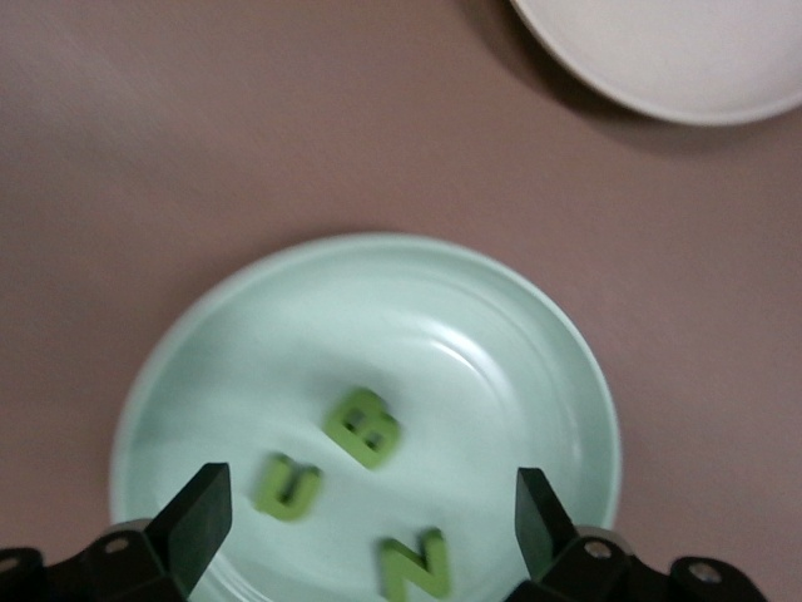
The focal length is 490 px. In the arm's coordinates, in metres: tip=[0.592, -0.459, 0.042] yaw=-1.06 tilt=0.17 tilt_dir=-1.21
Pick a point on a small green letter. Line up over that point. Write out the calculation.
Small green letter: pixel (360, 427)
Going straight down, the gripper lands at: (365, 449)
Gap right in the picture ≈ -0.002 m
Gap up in the picture ≈ 0.009 m
Picture right, in the arm's axes = (cos(yaw), sin(yaw)) = (cos(-1.06), sin(-1.06)) = (0.489, -0.872)
Picture up, in the arm's axes = (-sin(yaw), cos(yaw)) = (0.872, 0.489)
Move = gap right · picture right + gap up · picture up = -0.002 · (0.489, -0.872) + 0.009 · (0.872, 0.489) = (0.007, 0.006) m
Target = tip + move = (0.592, -0.459) + (0.007, 0.006) = (0.599, -0.453) m
Length of the move = √(0.007² + 0.006²) = 0.009 m
Lined up before the move (within 0.02 m)? 0.009 < 0.02, so yes
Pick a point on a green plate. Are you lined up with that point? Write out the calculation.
Green plate: pixel (489, 381)
Going straight down, the gripper lands at: (365, 449)
Gap right in the picture ≈ 0.054 m
Gap up in the picture ≈ 0.023 m
Picture right, in the arm's axes = (cos(yaw), sin(yaw)) = (cos(-1.06), sin(-1.06)) = (0.489, -0.872)
Picture up, in the arm's axes = (-sin(yaw), cos(yaw)) = (0.872, 0.489)
Move = gap right · picture right + gap up · picture up = 0.054 · (0.489, -0.872) + 0.023 · (0.872, 0.489) = (0.046, -0.036) m
Target = tip + move = (0.592, -0.459) + (0.046, -0.036) = (0.638, -0.495) m
Length of the move = √(0.046² + (-0.036)²) = 0.058 m
Lined up (within 0.02 m)? 0.058 ≥ 0.02, so no
